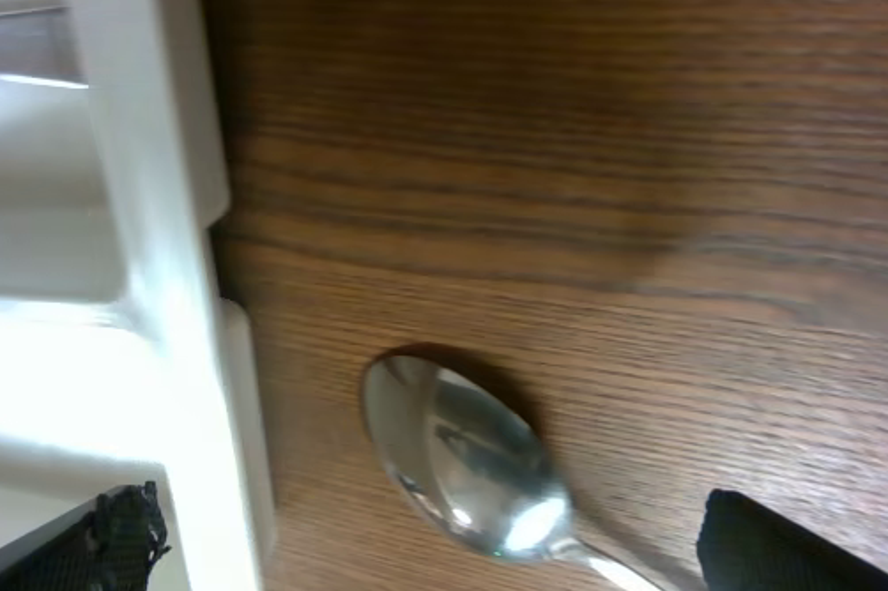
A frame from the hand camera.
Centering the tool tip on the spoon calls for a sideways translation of eleven millimetres to the right.
